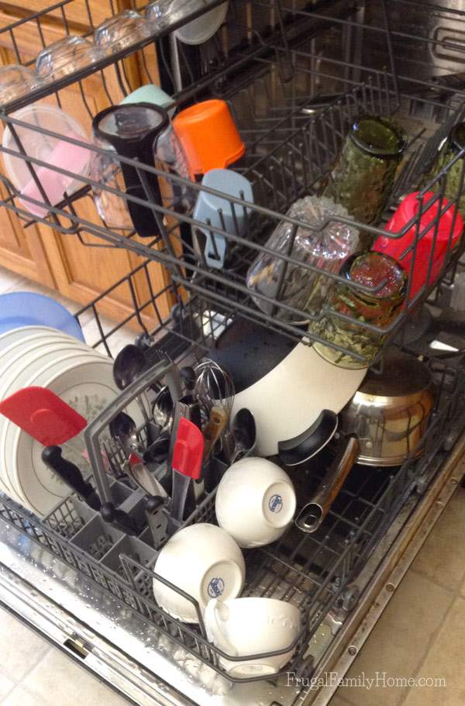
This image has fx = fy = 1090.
The red silicone spatula near (184, 468) and the spot at pixel (84, 365): distance, in m?
The segment joining the red silicone spatula near (184, 468) and the spot at pixel (84, 365) has a length of 0.27 meters.
How far off is the spot at pixel (375, 580) from whoever took this picture, in m?
The camera depth at the spot at pixel (375, 580) is 1.48 meters.
Depth to the stainless steel pot near (368, 429), please. (in m)
The stainless steel pot near (368, 429) sits 1.58 meters from the camera.
what is distance of the spot at pixel (84, 365) to the camera
(in m)
The spot at pixel (84, 365) lies at roughly 1.58 meters from the camera.
What depth does the camera see the red silicone spatula near (184, 468) at, in m?
The range from the camera to the red silicone spatula near (184, 468) is 1.41 meters.
Range to the white ceramic plate near (82, 398), in m?
The estimated depth of the white ceramic plate near (82, 398) from the camera is 1.60 meters.
Give me the range from the camera to the metal whisk near (214, 396). (in m)
The distance from the camera to the metal whisk near (214, 396) comes out to 1.55 meters.
